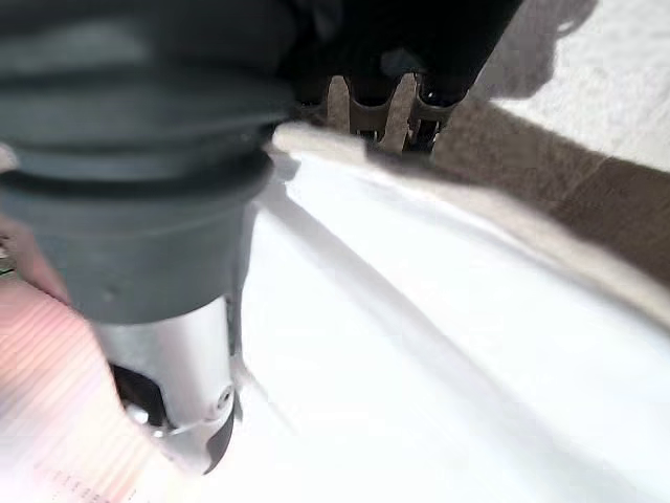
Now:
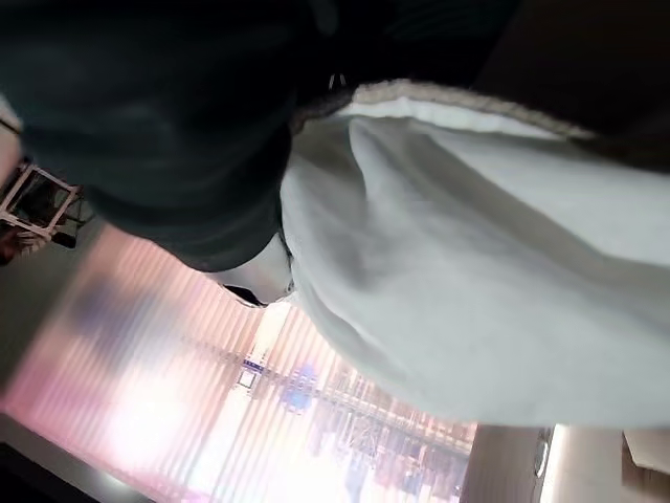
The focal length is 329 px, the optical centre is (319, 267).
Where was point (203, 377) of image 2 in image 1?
out of view
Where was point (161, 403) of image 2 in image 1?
out of view
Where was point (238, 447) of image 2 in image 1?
out of view
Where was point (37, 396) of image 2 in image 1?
out of view
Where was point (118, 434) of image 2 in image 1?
out of view
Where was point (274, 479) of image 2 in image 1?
out of view
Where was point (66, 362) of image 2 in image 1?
out of view
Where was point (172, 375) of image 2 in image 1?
out of view
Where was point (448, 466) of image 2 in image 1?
out of view
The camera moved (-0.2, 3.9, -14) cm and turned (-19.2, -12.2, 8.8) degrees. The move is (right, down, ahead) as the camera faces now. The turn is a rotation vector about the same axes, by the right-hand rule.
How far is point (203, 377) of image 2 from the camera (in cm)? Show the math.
Same point in image 1: out of view, so can't triangulate
Depth by eye ≈ 161.4 cm
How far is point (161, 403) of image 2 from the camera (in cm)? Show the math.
Same point in image 1: out of view, so can't triangulate
Depth by eye ≈ 158.7 cm
